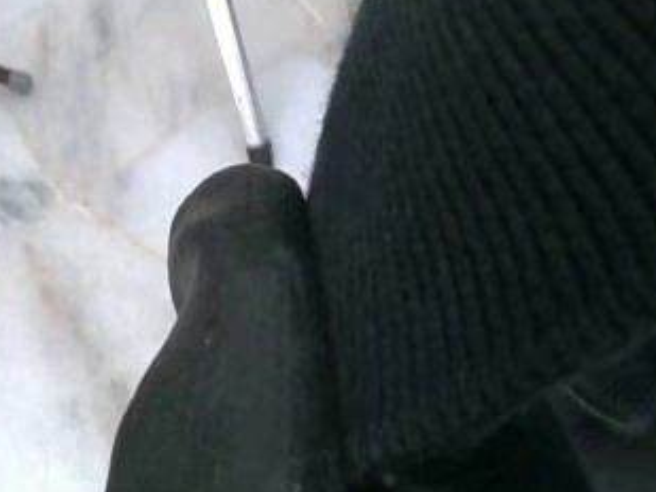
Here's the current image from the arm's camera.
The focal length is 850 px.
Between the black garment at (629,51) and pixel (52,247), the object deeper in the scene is pixel (52,247).
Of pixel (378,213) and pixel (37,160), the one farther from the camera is pixel (37,160).
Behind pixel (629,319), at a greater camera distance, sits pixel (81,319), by 77.2 cm.
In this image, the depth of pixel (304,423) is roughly 5.9 cm.
